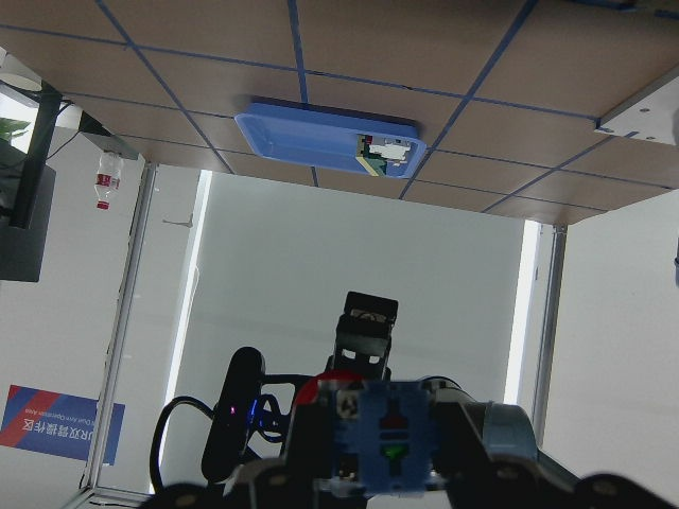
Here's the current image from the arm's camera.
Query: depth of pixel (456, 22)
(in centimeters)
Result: About 52.7 centimeters.
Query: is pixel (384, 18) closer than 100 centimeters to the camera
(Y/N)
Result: Y.
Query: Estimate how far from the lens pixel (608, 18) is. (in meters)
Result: About 0.480 meters.
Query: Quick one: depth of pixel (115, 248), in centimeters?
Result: About 249.9 centimeters.
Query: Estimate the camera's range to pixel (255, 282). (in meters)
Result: About 2.484 meters.
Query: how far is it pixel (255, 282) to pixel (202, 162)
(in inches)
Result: About 48.4 inches.
